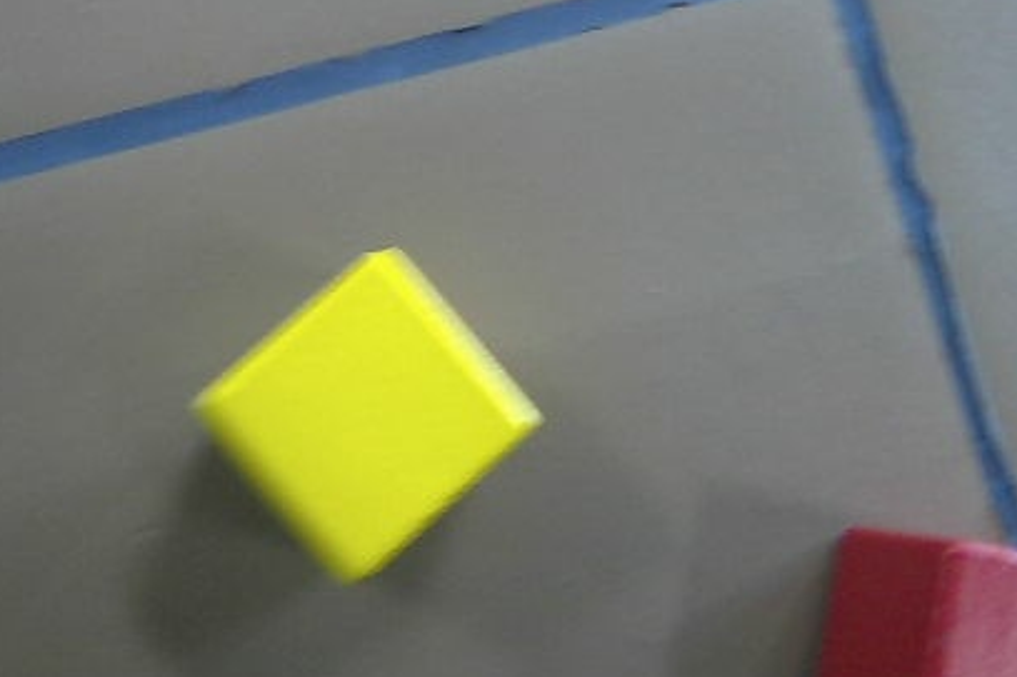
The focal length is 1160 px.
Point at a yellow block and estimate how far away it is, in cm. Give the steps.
Position in the image: (368, 413)
Edges: (270, 498), (469, 327)
Span in the image = √((469 - 270)² + (498 - 327)²) = 262 px
Actual span ≈ 5.5 cm
Distance from the camera = focal length × actual span / span in the image = 1160 × 5.5 / 262 = 24.4 cm
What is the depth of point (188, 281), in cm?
28.9
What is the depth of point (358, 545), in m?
0.24
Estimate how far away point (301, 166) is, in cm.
29.5
